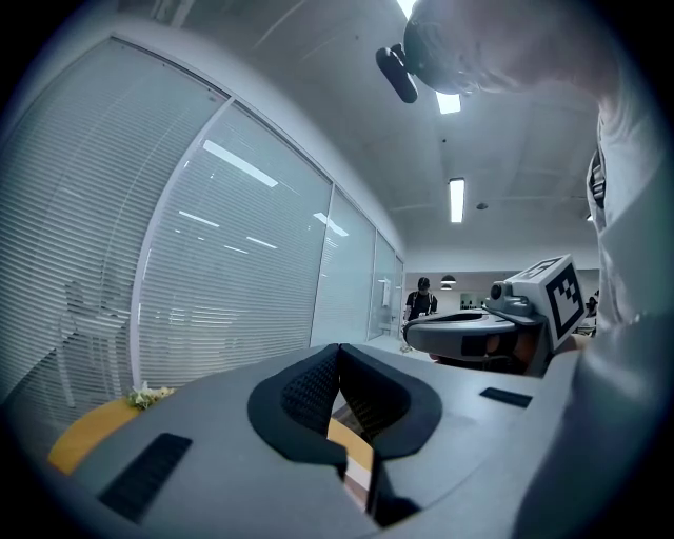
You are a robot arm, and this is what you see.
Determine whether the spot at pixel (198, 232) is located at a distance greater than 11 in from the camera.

yes

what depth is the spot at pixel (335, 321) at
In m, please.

The range from the camera to the spot at pixel (335, 321) is 1.538 m.

